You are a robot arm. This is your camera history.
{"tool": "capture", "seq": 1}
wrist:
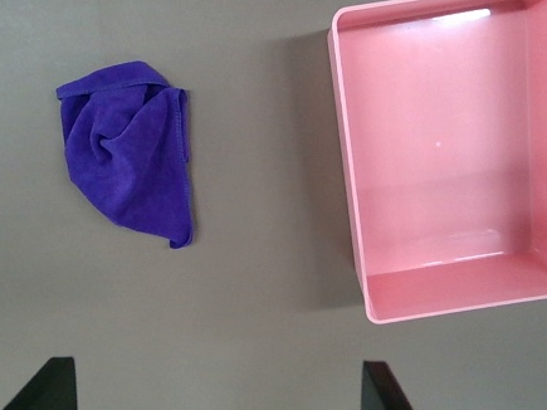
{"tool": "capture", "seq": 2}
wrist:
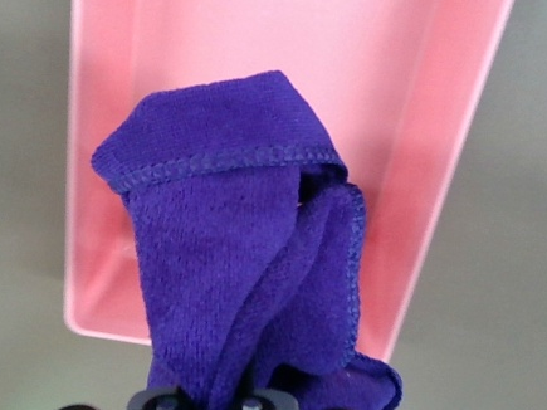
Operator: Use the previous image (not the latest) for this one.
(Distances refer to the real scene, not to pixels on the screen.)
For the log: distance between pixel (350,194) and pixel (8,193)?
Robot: Approx. 40.6 centimeters.
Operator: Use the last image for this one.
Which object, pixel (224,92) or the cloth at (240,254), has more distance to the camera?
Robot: Pixel (224,92).
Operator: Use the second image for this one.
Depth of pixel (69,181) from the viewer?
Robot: Approx. 31.0 centimeters.
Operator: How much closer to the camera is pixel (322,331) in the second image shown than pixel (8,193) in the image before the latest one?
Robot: 41.2 centimeters.
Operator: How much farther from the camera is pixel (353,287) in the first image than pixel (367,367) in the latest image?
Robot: 44.2 centimeters.
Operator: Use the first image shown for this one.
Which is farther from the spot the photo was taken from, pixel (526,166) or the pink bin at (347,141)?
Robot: Pixel (526,166).
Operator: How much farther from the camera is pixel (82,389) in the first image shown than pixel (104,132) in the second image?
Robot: 30.2 centimeters.
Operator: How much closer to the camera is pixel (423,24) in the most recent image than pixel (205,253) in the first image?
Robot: 23.6 centimeters.
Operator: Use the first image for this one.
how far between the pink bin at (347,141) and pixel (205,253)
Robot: Approx. 23.8 centimeters.
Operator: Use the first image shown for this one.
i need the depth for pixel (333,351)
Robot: Approx. 64.7 centimeters.
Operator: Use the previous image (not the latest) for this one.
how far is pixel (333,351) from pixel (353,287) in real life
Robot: Approx. 9.4 centimeters.
